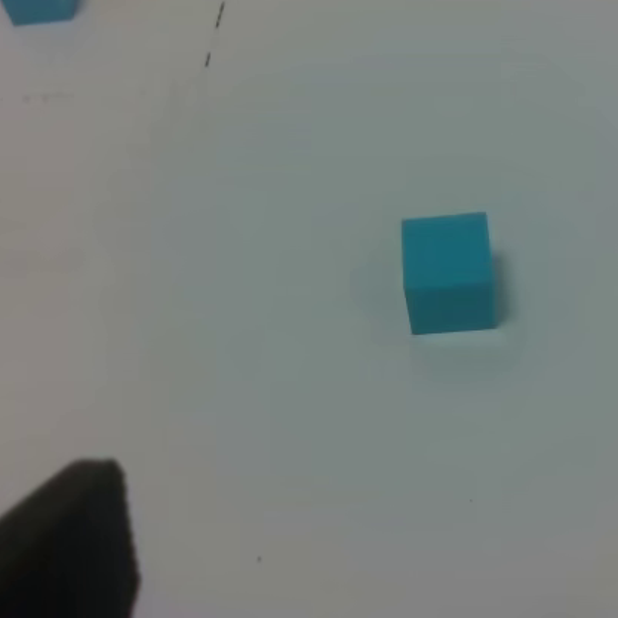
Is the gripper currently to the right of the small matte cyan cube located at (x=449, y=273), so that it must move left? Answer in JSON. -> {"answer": false}
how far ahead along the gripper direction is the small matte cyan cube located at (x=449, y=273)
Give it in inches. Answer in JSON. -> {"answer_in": 10.8}
